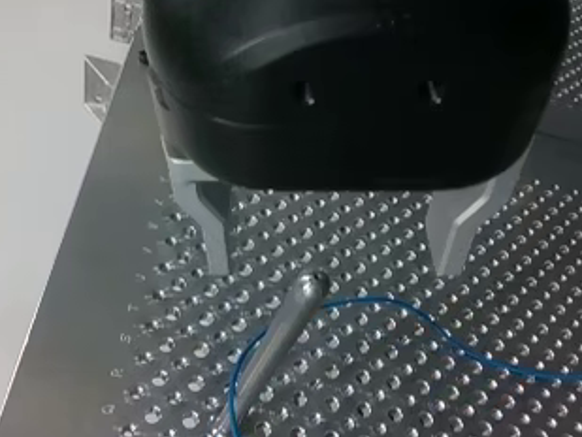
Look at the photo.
Depth estimate for the upright post at (283, 330), please.
A) 42.5 centimeters
B) 20.8 centimeters
=> B
Kindly provide the distance between the upright post at (283, 330) and the table at (547, 292).
A) 13.9 centimeters
B) 30.2 centimeters
C) 65.6 centimeters
D) 142.5 centimeters
=> B
Find the depth of the surface at (387, 238).
A) 158.9 centimeters
B) 81.9 centimeters
C) 42.2 centimeters
=> C
